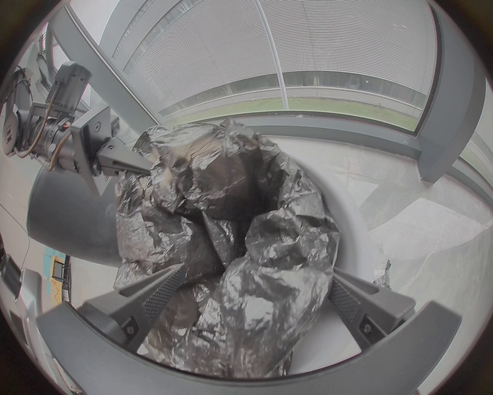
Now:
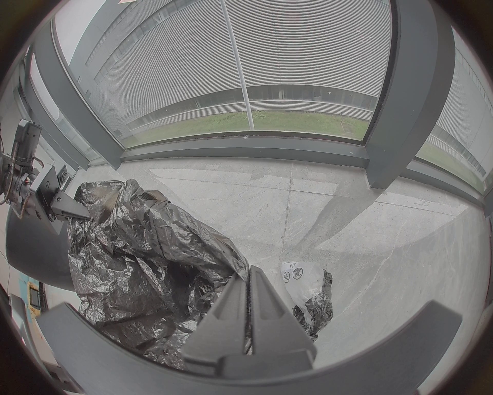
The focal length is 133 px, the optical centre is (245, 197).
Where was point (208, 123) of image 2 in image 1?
[259, 100]
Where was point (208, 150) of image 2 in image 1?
[258, 128]
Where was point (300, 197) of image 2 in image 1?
[358, 180]
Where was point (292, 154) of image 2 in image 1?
[349, 137]
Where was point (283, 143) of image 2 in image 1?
[340, 125]
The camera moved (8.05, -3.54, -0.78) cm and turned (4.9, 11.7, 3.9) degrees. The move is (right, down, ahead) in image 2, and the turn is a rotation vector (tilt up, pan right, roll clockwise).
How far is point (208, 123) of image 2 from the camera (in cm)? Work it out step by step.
Same point in image 1: (259, 100)
Lens distortion: too large to triangulate
Estimated depth ≈ 46.7 cm
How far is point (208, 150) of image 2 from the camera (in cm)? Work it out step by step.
Same point in image 1: (258, 128)
Lens distortion: too large to triangulate
Estimated depth ≈ 48.3 cm
